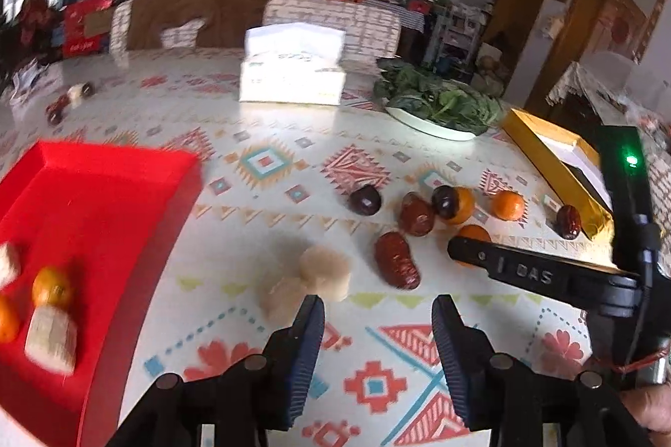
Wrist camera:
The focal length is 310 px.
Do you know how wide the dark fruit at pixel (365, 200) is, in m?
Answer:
0.026 m
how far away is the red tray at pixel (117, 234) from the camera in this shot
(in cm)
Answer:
17.1 cm
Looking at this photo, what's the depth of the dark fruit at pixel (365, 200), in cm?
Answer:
24.8 cm
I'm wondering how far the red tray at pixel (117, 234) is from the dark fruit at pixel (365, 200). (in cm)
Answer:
20.4 cm
